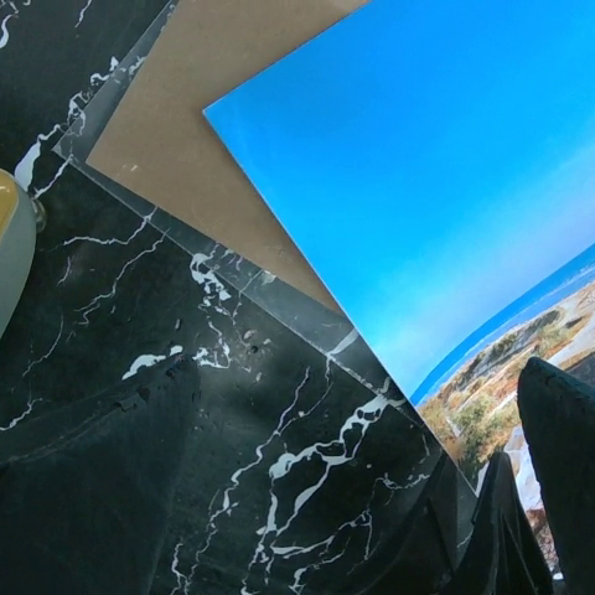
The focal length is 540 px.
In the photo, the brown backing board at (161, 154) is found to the left of the gripper.
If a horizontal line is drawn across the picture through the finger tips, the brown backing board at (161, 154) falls above it.
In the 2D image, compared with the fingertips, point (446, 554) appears lower.
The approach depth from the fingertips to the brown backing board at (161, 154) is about 0.161 m.
